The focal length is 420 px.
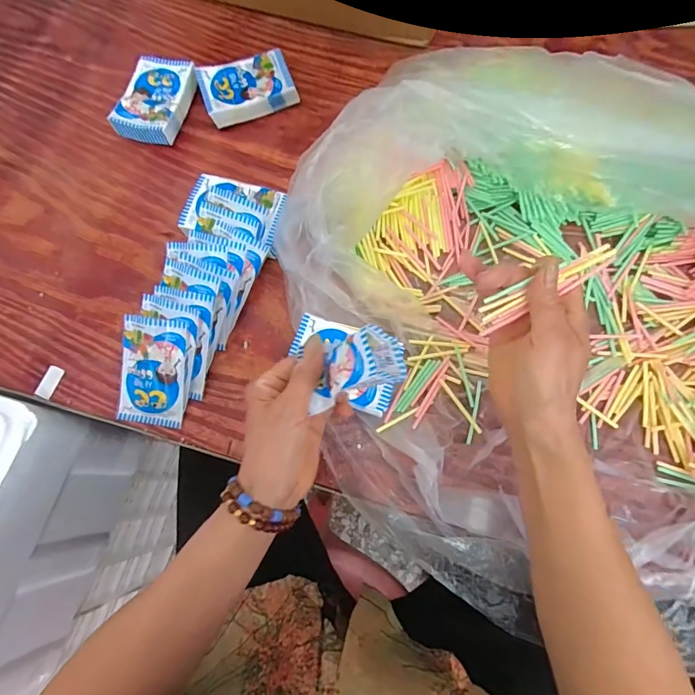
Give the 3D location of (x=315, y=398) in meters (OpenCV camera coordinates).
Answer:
(-0.025, 0.039, 0.328)

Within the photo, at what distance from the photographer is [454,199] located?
46.0 cm

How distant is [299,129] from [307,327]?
25.8cm

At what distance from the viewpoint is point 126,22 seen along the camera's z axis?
0.580 meters

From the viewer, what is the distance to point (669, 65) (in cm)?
51.7

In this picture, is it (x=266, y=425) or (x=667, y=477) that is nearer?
(x=266, y=425)

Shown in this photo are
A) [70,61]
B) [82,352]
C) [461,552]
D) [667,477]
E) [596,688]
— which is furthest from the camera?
[70,61]

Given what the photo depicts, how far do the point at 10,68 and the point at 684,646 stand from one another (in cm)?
95.3

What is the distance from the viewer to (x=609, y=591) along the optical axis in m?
0.273

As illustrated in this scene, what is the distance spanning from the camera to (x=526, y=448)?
0.305 meters

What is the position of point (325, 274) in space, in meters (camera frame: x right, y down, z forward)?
(-0.020, -0.067, 0.385)

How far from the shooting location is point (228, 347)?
1.428ft

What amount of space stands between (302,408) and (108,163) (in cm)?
41.6

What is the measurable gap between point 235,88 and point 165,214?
177mm

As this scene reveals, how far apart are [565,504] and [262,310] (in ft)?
1.052

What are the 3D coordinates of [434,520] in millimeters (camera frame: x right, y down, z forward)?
(73, 145, 354)

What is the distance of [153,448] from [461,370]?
605mm

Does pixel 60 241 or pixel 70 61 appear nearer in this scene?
pixel 60 241

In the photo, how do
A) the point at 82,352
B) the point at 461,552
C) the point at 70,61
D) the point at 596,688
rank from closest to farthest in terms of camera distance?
the point at 596,688
the point at 461,552
the point at 82,352
the point at 70,61

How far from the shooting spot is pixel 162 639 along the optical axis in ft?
0.935

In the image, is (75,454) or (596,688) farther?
(75,454)

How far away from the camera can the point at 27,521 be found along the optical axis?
0.421 meters

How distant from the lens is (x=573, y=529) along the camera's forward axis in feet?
0.940
